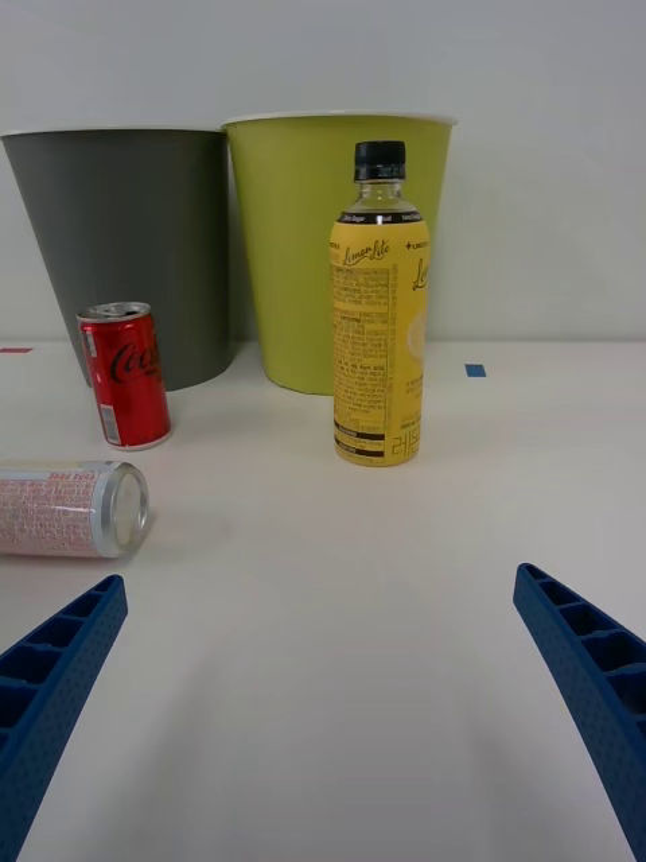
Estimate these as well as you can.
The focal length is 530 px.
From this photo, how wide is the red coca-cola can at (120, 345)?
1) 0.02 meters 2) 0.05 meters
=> 2
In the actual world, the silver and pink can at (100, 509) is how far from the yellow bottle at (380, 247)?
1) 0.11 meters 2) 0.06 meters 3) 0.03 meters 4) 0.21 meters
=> 4
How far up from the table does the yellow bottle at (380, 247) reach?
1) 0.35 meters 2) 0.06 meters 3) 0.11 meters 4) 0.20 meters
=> 4
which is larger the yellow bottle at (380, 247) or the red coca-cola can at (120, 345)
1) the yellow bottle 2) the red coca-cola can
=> 1
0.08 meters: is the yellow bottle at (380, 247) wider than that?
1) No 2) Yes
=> 1
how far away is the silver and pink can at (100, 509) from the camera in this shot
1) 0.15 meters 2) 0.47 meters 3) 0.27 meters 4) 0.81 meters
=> 3
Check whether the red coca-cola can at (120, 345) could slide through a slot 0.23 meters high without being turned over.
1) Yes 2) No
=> 1
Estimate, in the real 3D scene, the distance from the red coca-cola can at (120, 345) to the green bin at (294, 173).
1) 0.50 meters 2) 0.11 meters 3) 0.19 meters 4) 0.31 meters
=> 3
